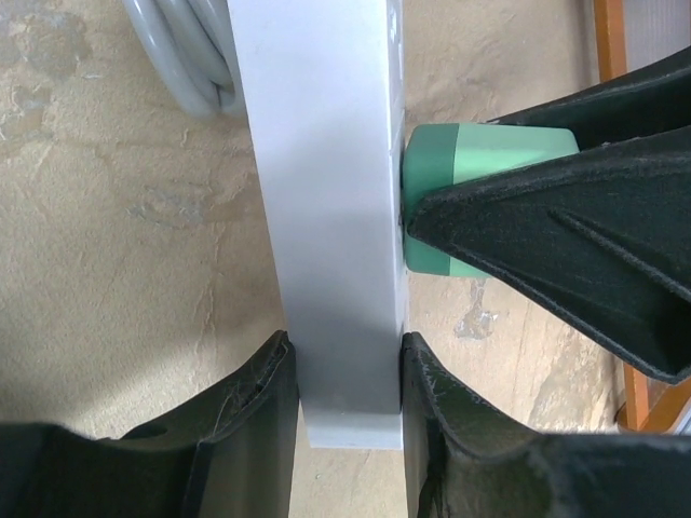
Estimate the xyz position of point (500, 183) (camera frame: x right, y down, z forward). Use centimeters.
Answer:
(3.8, -1.8, 11.0)

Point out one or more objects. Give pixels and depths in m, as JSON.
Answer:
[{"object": "strip", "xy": [327, 216], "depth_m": 0.109}, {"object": "green plug", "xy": [486, 152], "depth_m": 0.118}]

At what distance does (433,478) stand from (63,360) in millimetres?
126

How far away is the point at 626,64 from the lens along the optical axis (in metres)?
0.295

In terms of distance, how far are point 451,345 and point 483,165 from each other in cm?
15.4

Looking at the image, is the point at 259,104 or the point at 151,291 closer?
the point at 259,104

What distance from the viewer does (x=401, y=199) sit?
0.411ft

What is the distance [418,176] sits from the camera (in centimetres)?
12.1

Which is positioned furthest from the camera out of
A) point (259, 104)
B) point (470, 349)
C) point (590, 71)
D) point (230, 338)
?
point (590, 71)

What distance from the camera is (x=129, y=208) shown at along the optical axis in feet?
0.501

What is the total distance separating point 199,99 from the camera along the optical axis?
0.139 m

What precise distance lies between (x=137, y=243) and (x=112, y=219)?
0.010 meters

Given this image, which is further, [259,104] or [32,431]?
[259,104]

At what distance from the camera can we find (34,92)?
0.136 m

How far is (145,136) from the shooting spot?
153 millimetres

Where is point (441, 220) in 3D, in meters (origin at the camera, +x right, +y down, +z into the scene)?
(0.025, -0.010, 0.121)

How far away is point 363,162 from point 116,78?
0.093 m

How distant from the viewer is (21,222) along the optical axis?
13.7cm
